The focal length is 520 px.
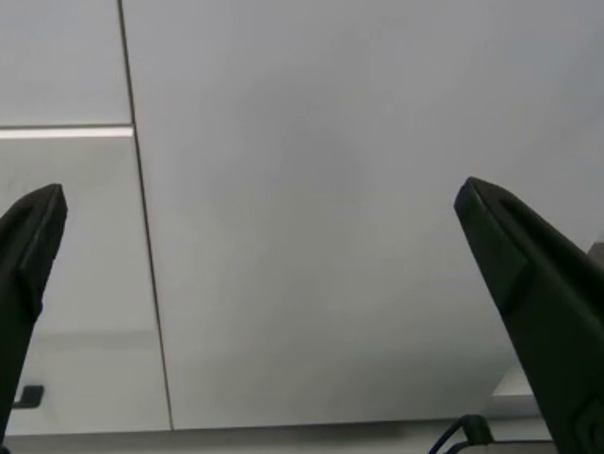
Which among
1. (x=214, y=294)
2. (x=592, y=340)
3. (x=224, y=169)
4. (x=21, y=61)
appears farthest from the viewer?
(x=214, y=294)

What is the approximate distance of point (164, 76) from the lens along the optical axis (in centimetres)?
30.9

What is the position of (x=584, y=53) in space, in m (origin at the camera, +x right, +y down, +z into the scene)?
(0.175, -0.109, 0.355)

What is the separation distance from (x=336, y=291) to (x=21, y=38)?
316 mm

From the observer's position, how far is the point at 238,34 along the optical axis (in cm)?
30.0

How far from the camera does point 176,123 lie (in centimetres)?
33.2

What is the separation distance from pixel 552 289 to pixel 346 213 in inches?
12.15

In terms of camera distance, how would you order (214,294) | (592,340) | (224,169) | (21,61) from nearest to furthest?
(592,340), (21,61), (224,169), (214,294)

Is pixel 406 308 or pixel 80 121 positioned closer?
pixel 80 121

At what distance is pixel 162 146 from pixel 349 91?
0.13 metres

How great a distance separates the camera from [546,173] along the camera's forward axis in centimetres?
41.9

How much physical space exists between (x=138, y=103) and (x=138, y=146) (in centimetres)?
3.3

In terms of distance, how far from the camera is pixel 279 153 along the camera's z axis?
361 millimetres

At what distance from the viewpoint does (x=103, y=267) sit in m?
0.40

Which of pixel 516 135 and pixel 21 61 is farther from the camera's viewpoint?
pixel 516 135

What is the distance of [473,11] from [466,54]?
2.7cm

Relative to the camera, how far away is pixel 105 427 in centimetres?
57.2

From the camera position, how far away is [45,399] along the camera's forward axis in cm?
52.3

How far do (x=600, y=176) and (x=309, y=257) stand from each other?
0.23 m

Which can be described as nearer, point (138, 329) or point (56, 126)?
point (56, 126)

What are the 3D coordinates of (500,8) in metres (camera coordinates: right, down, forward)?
(0.114, -0.127, 0.322)

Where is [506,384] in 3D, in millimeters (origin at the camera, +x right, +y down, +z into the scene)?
(256, 201, 700)

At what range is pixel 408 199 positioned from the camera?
41.1 centimetres
